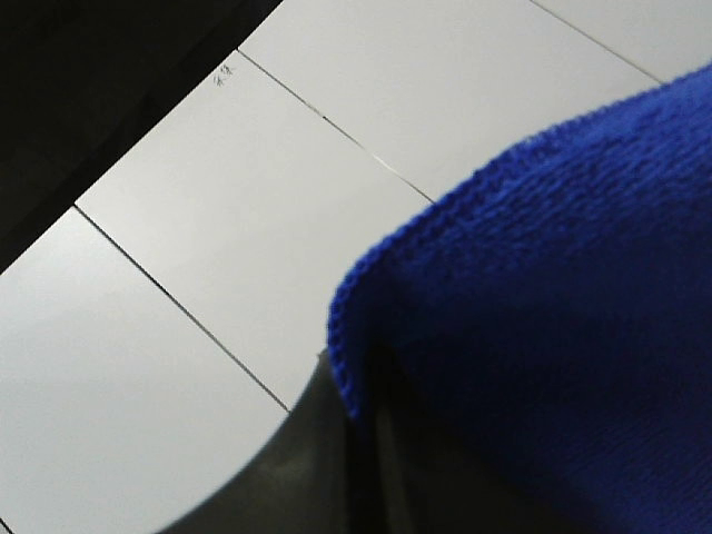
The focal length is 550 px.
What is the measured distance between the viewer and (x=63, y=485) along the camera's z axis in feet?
2.472

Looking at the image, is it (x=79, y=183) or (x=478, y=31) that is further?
(x=79, y=183)

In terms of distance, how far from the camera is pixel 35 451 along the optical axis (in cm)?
76.6

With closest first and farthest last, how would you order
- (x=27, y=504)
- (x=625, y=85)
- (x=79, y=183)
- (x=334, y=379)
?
(x=334, y=379) → (x=27, y=504) → (x=625, y=85) → (x=79, y=183)

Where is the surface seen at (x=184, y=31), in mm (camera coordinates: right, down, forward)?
(-721, -898, 2351)

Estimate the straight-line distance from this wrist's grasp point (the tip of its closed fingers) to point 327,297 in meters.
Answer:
0.697

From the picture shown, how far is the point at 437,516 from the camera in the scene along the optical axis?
61mm

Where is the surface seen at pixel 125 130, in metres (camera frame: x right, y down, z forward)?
(-0.948, -0.465, 2.291)

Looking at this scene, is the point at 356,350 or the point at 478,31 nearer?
the point at 356,350

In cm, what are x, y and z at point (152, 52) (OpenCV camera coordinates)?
(-84.7, -80.2, 233.3)

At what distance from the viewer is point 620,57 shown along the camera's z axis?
34.93 inches

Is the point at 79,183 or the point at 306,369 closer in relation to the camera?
the point at 306,369

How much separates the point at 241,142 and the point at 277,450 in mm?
848

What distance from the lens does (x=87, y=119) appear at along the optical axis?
2275 millimetres

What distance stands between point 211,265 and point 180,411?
0.211 metres

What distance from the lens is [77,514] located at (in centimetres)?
74.4

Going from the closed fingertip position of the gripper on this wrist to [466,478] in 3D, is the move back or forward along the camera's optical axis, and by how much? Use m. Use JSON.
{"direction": "back", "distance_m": 0.050}

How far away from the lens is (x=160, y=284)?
32.61 inches

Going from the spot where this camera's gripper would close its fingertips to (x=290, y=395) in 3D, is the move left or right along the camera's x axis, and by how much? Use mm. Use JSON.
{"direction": "left", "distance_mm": 89}

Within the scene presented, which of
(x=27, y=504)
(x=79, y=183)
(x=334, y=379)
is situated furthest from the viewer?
(x=79, y=183)

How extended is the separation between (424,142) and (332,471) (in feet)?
2.733

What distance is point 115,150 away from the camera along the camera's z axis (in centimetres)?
227.0

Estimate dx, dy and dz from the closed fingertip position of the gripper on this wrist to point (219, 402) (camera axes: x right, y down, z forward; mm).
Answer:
(-188, 192, 653)

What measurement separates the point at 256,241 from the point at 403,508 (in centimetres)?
79.1

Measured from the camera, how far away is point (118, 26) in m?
2.358

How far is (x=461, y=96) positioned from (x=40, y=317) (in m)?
0.726

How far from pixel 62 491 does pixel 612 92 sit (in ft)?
3.271
